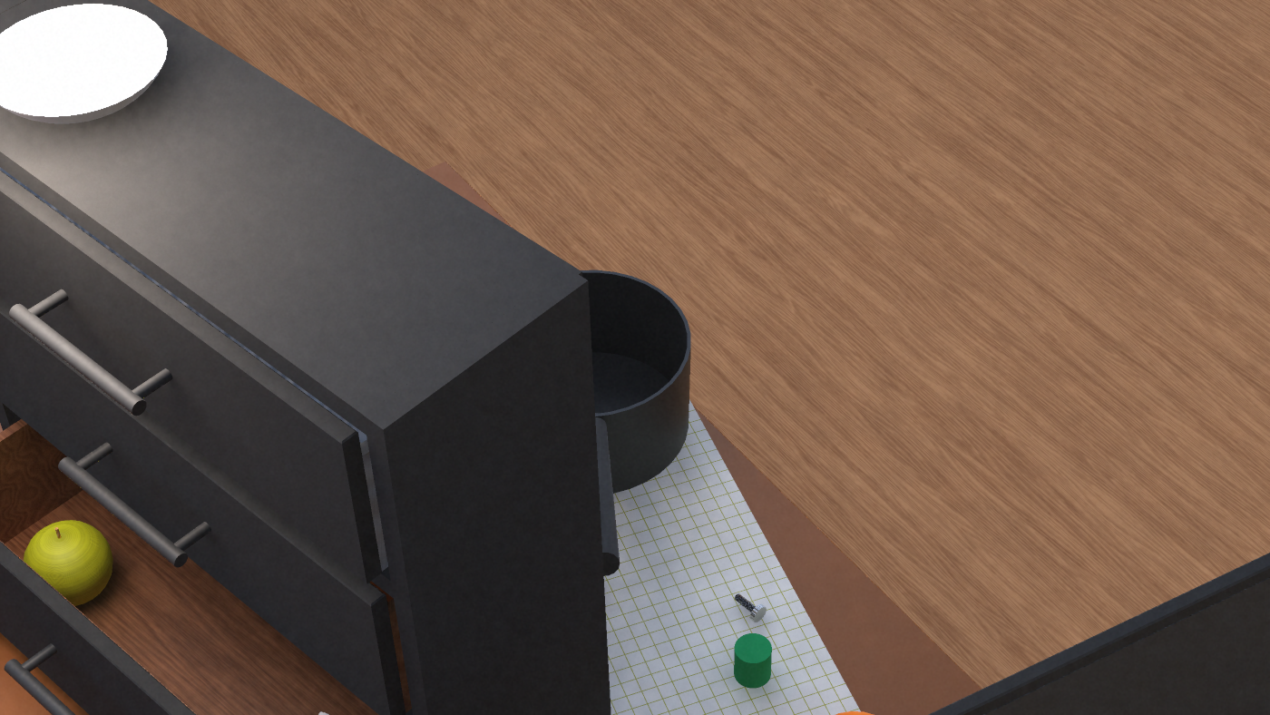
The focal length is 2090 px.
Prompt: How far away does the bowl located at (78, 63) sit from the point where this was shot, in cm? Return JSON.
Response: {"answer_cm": 137}

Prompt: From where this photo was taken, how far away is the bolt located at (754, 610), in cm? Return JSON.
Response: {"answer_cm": 159}

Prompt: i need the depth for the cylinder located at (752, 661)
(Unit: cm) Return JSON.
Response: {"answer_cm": 154}

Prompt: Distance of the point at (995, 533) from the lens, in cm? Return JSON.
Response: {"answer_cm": 263}

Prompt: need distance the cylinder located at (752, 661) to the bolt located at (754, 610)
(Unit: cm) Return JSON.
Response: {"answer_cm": 6}

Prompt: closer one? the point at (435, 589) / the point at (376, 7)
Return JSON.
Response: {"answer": "point at (435, 589)"}

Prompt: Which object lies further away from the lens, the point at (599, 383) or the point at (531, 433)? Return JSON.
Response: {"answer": "point at (599, 383)"}

